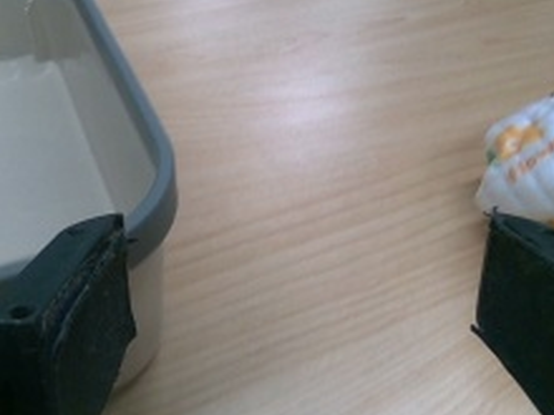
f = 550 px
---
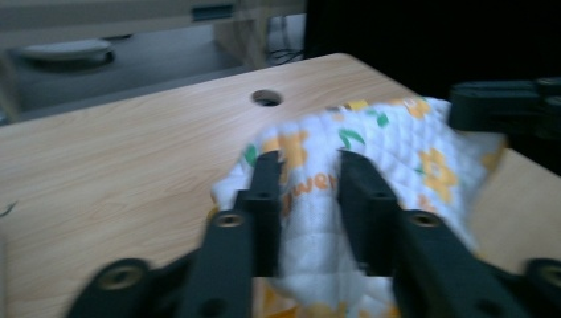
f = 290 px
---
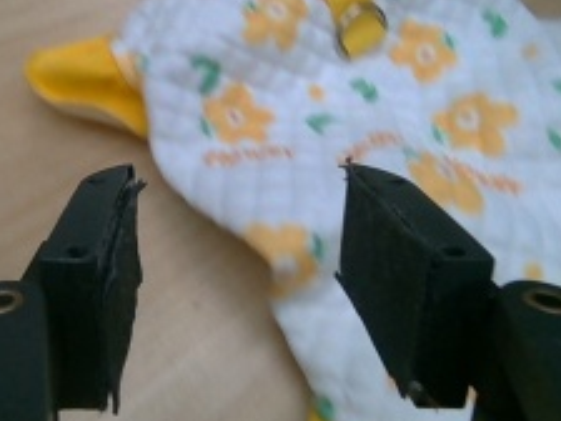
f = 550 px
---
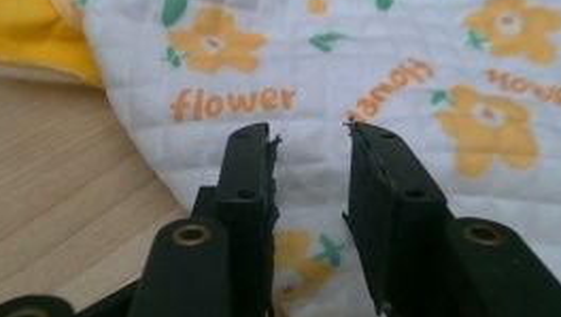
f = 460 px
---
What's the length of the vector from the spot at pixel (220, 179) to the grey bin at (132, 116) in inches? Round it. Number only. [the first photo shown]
4
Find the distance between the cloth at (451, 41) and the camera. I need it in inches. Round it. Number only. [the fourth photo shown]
6
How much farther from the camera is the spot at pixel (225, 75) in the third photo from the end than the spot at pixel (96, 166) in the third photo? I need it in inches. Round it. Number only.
56
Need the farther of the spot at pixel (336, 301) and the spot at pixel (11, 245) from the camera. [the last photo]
spot at pixel (11, 245)
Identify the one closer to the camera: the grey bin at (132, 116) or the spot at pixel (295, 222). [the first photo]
grey bin at (132, 116)
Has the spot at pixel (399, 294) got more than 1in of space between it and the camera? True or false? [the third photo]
True.
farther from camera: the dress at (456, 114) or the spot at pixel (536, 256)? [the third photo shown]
dress at (456, 114)
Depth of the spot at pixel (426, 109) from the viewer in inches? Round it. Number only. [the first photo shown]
14
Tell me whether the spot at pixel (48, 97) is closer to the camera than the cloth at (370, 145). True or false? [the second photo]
False.
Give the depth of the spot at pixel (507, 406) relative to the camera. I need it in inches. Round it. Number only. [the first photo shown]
8
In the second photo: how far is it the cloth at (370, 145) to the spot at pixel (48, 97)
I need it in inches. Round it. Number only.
64
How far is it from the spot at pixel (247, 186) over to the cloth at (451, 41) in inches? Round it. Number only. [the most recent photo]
4
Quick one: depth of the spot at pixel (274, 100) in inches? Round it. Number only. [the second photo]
17
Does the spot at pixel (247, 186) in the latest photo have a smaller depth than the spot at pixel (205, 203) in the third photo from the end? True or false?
True.
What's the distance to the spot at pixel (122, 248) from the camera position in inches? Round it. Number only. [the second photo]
10
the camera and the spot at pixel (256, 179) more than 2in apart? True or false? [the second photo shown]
True.
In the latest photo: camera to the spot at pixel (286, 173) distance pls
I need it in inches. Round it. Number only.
4
